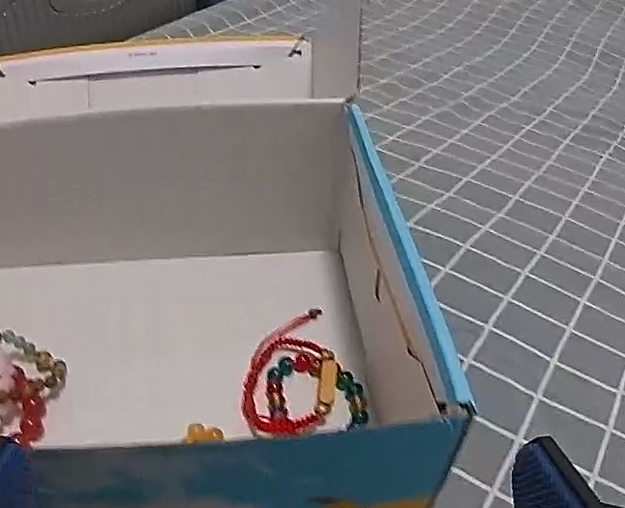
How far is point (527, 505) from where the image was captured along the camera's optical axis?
0.344ft

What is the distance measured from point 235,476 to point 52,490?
71mm

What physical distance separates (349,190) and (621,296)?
0.767 ft

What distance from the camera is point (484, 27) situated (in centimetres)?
93.5

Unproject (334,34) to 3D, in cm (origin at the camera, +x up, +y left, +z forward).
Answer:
(17.4, -1.9, 45.0)

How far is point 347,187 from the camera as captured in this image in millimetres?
379

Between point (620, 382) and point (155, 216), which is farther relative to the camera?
point (155, 216)

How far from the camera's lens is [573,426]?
0.318 meters

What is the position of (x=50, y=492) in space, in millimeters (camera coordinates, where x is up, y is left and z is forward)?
(-89, 98, 197)

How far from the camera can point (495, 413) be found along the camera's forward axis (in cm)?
32.7

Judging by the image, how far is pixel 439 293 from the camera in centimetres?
40.7

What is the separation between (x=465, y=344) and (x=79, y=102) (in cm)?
43.3

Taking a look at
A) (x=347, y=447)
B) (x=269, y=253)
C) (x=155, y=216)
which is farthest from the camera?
(x=269, y=253)

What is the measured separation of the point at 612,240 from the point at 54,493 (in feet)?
1.548

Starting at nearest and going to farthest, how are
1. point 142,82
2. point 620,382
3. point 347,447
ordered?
point 347,447 → point 620,382 → point 142,82

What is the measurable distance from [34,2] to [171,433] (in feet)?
2.459

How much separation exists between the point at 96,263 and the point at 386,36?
0.654 m

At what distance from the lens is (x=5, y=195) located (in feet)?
1.207

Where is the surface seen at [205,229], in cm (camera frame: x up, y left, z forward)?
(1.7, 7.4, 40.9)

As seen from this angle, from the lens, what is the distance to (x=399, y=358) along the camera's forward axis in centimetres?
27.3

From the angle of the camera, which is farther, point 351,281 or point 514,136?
point 514,136

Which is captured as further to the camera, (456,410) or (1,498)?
(456,410)

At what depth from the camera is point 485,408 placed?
12.96 inches
